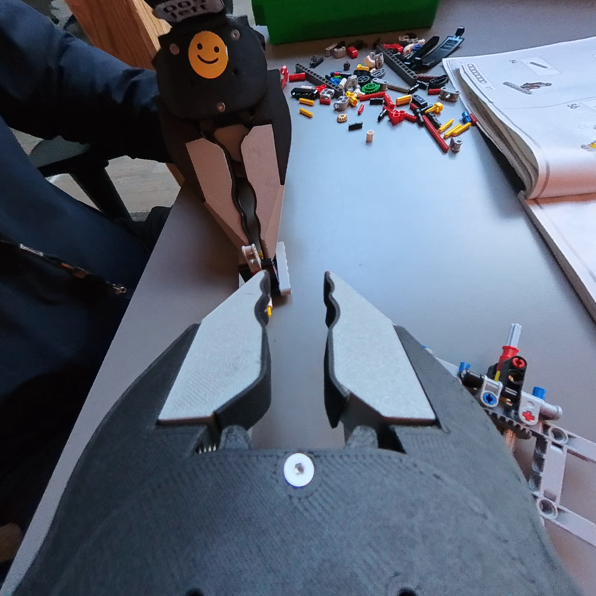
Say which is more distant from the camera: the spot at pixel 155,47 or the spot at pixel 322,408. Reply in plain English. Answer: For the spot at pixel 155,47 versus the spot at pixel 322,408, the deeper object is the spot at pixel 155,47.
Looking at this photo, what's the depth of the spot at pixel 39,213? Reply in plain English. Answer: The distance between the lens and the spot at pixel 39,213 is 235mm.
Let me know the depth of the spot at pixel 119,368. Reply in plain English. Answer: The camera's distance to the spot at pixel 119,368 comes out to 189mm.
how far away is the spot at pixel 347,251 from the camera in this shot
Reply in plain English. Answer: Seen from the camera, the spot at pixel 347,251 lies at a depth of 211mm.
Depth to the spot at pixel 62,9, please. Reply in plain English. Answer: The spot at pixel 62,9 sits 2271mm from the camera.
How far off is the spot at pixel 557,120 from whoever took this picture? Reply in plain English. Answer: The distance between the lens and the spot at pixel 557,120 is 222mm.
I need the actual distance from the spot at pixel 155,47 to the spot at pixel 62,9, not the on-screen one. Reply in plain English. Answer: A straight line from the spot at pixel 155,47 to the spot at pixel 62,9 would be 2990mm long.
